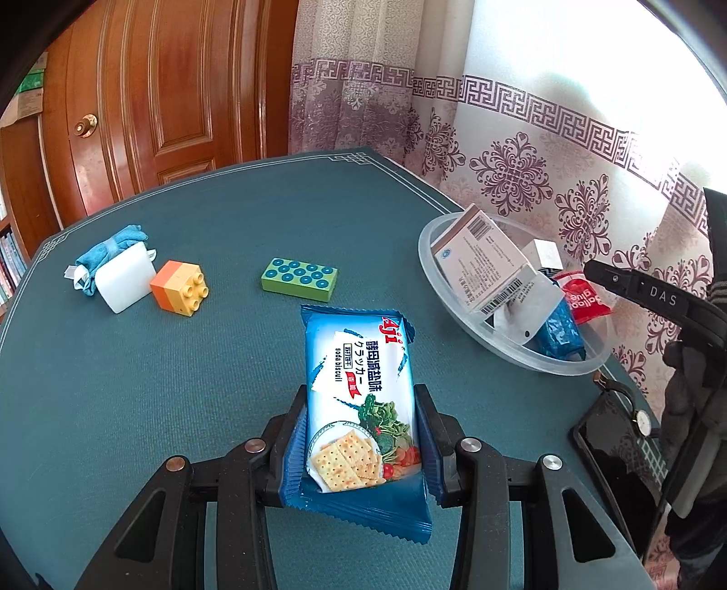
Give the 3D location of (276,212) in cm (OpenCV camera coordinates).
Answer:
(-11.4, -13.5, 32.2)

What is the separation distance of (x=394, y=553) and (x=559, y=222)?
43.7 cm

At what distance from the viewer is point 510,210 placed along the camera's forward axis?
1.302 ft

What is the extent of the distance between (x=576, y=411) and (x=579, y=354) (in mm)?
54

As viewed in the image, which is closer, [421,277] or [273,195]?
[421,277]

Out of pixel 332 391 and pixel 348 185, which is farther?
pixel 348 185

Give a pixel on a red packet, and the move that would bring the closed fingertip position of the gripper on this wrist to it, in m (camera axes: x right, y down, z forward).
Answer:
(586,297), offset (0.232, -0.057, 0.096)

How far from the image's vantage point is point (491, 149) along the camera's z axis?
0.333m

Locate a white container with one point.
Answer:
[123,282]

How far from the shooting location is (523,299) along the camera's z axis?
0.661 ft

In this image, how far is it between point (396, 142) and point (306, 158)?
0.680ft

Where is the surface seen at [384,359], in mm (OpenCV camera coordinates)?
(8, 17, 117)

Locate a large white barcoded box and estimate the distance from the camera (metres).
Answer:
(482, 263), 0.201 metres

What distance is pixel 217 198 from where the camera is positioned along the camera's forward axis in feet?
1.118

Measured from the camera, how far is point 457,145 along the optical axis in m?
0.358

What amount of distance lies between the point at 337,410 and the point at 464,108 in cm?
43.7

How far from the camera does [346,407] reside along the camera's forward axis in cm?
10.3

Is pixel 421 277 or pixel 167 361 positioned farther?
pixel 421 277

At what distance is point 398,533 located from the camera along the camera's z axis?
0.272ft

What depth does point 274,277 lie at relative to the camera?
22.2 cm
